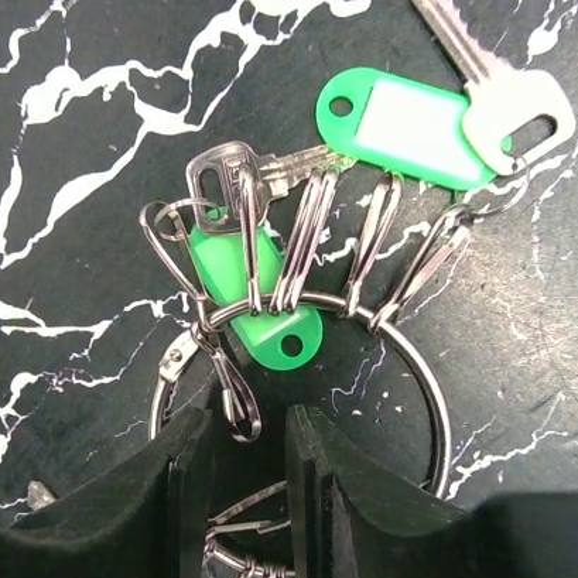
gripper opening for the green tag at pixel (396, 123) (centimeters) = 2.2
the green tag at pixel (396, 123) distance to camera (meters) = 0.138
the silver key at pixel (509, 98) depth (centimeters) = 13.4
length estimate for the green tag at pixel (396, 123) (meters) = 0.039
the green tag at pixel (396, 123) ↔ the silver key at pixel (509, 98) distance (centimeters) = 2.7
